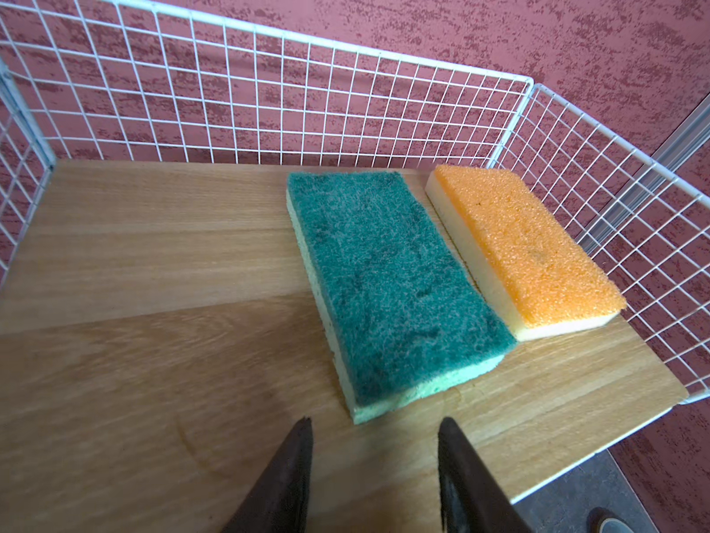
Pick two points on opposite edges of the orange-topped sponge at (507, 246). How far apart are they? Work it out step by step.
Physical size ≈ 12.2 cm
Opposite edges: (437, 167), (582, 329)
Size in pixels = √((582 − 437)² + (329 − 167)²) = 217 px
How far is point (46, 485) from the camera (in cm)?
7.9
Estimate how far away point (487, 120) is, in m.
0.373
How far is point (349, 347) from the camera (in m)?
0.104
